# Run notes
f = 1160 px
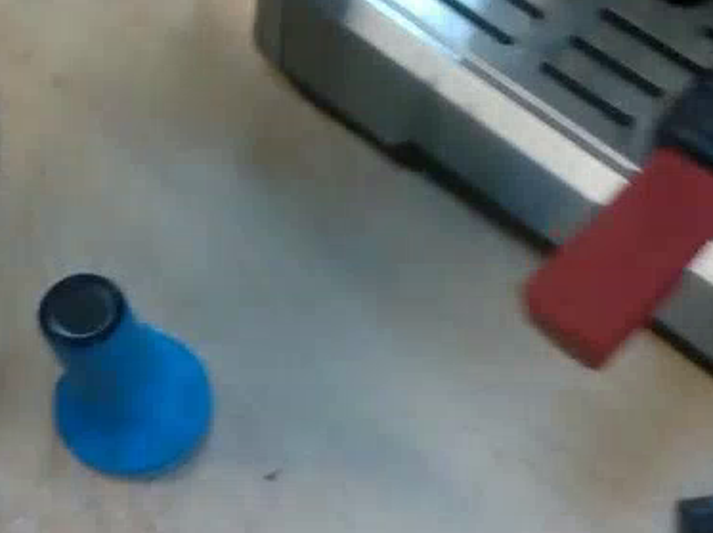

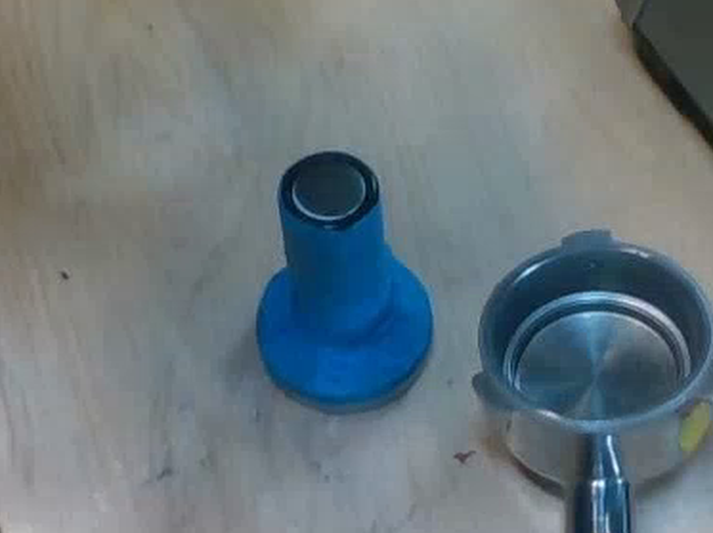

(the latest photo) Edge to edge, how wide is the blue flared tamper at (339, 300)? Approx. 43 mm
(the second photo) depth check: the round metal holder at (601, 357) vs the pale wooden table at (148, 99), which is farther The pale wooden table
